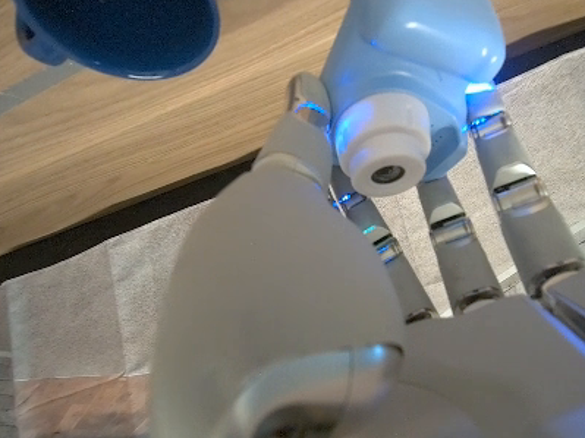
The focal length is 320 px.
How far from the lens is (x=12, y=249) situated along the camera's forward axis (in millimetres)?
706

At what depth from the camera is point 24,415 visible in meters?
0.577

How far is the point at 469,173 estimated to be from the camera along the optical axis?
1.239 ft

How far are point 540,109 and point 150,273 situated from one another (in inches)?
22.37

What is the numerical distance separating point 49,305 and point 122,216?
17.0 centimetres

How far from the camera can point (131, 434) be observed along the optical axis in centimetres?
49.1

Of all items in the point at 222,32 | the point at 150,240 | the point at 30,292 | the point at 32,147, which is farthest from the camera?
the point at 30,292

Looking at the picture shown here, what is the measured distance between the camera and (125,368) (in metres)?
0.511

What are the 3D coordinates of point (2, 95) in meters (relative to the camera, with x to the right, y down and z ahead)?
(-0.264, -0.103, 0.345)

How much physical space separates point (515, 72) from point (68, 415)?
808 mm

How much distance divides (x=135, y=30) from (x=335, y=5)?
0.186m

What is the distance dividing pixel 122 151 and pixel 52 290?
0.279m

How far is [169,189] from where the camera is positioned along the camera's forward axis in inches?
23.36

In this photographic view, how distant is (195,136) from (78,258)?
0.282 metres

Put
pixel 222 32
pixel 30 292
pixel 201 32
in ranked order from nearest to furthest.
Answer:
1. pixel 201 32
2. pixel 222 32
3. pixel 30 292

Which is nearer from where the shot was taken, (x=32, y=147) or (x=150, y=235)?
(x=32, y=147)

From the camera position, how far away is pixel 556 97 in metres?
0.351

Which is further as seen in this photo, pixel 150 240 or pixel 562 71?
pixel 150 240

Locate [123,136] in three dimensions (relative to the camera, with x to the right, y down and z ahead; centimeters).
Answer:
(-20.3, -9.1, 43.8)

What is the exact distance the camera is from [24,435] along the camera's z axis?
0.571 metres

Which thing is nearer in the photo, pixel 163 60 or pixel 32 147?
pixel 163 60

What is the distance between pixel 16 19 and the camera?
20.5cm

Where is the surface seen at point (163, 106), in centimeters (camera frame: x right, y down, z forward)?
(-14.2, -11.6, 39.7)
